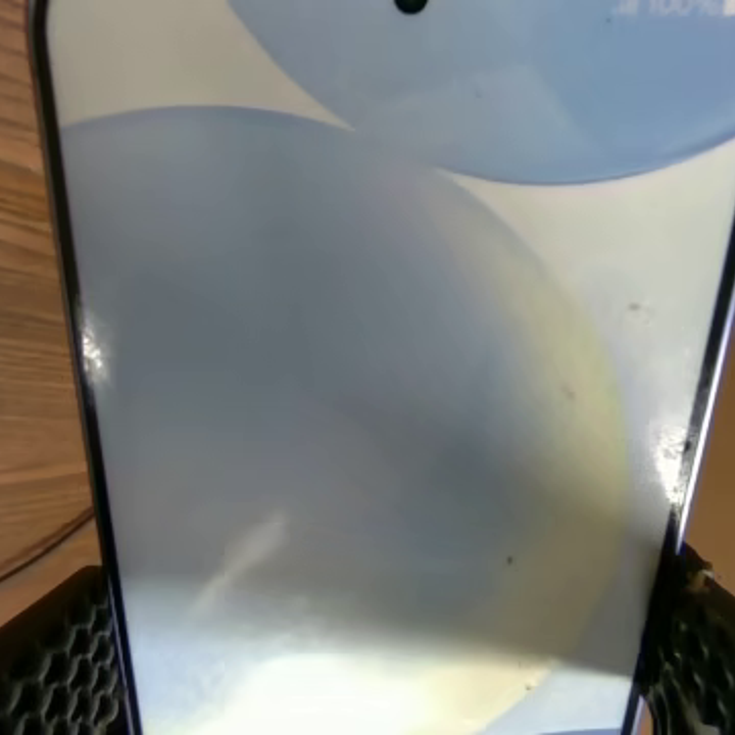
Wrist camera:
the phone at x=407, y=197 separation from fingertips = 5.8 cm
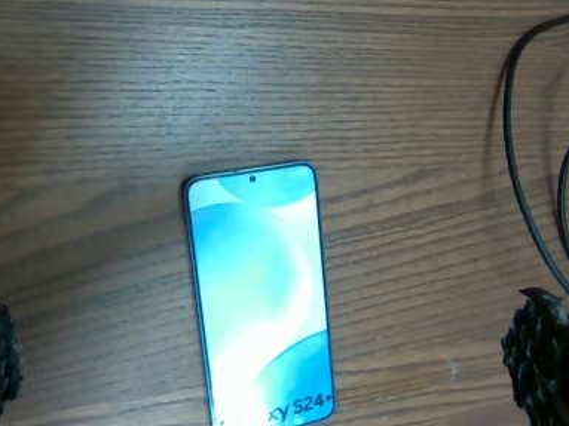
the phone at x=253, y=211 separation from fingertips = 16.8 cm
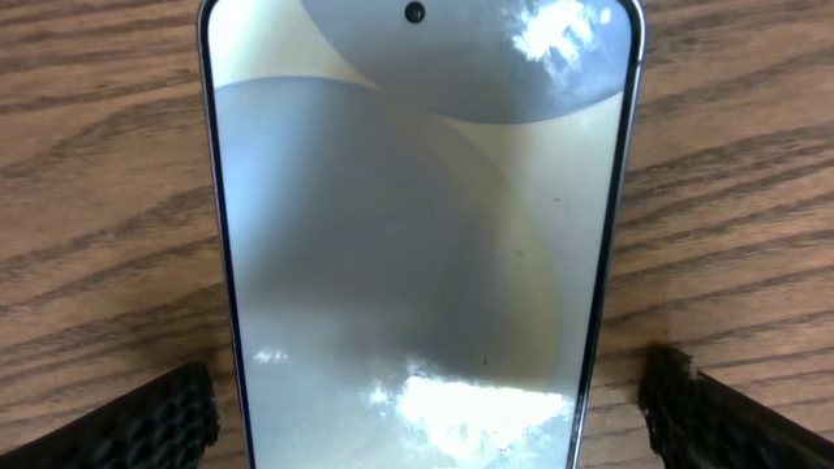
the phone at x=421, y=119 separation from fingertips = 5.8 cm
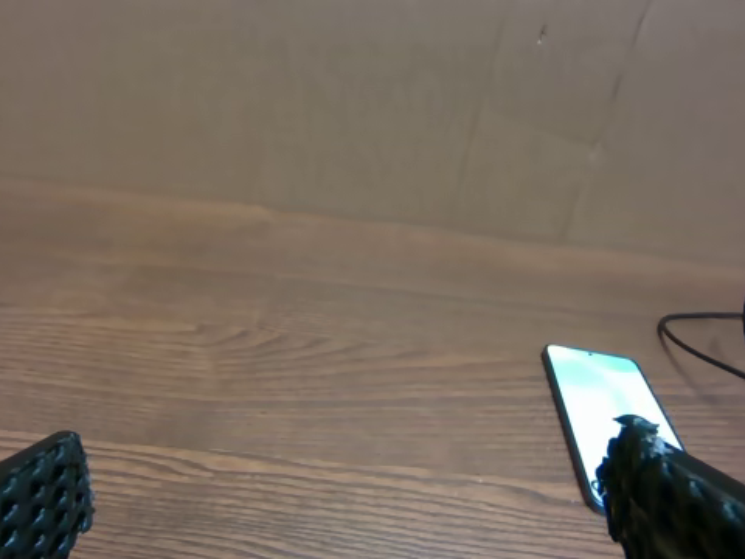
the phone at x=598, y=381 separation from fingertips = 35.9 cm
